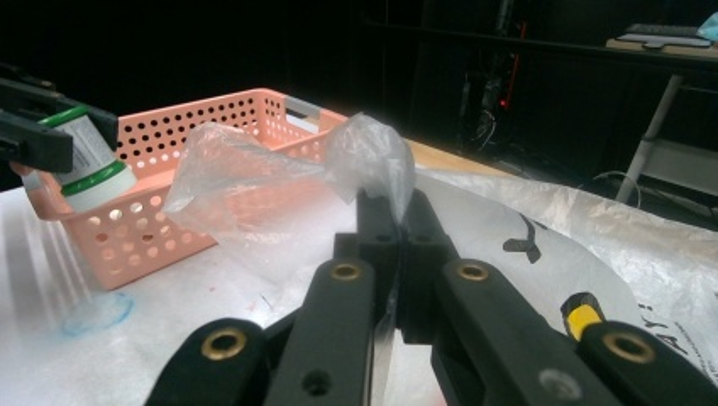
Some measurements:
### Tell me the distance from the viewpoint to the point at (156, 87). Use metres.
1.108 m

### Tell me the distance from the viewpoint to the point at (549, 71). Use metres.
1.713 m

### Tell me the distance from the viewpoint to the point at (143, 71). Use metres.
1.062 m

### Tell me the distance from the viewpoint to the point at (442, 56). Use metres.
1.686 m

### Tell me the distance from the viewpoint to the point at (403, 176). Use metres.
0.109 m

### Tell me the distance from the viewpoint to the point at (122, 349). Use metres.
0.258 m

